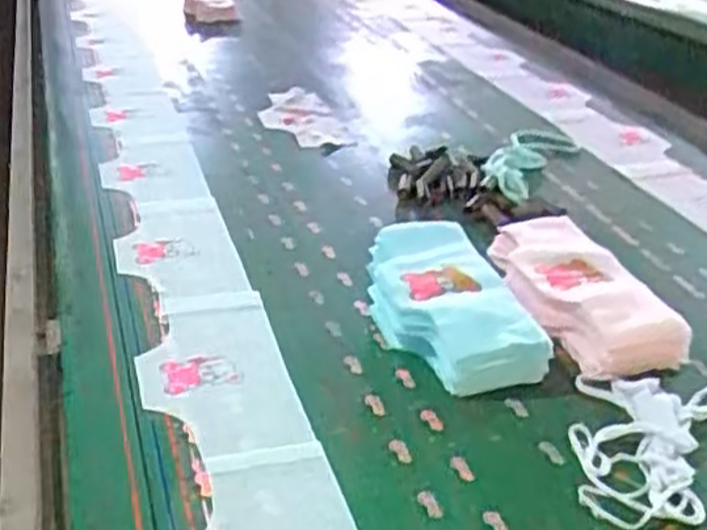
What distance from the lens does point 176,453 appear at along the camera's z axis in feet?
2.89

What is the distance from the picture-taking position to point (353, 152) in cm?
159.1

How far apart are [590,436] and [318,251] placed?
50.0cm

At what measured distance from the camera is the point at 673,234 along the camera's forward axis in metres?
1.36

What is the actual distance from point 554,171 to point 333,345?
2.047 feet

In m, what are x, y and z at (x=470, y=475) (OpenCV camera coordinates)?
(0.115, 0.209, 0.880)

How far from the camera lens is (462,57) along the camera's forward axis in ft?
7.13

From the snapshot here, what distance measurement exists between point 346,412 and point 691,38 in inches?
58.61

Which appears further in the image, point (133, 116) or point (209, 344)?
point (133, 116)

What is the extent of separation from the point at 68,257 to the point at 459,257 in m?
0.56

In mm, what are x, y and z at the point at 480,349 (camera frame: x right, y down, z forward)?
(139, 93, 971)

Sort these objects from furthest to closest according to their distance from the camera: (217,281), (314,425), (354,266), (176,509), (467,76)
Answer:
1. (467,76)
2. (354,266)
3. (217,281)
4. (314,425)
5. (176,509)

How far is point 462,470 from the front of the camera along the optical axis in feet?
2.90

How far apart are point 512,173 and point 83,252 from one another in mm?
701

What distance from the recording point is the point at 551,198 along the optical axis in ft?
4.65

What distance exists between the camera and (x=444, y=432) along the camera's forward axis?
3.060ft

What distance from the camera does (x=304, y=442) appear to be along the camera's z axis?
2.959 ft

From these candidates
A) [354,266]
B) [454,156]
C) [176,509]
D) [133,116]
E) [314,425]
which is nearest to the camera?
[176,509]

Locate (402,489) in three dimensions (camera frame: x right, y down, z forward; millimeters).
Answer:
(47, 220, 861)

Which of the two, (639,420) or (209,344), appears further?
(209,344)

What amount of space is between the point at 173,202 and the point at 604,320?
0.65 metres

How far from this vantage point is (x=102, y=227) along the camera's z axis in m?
1.23

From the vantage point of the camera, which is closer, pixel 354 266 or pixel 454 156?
pixel 354 266
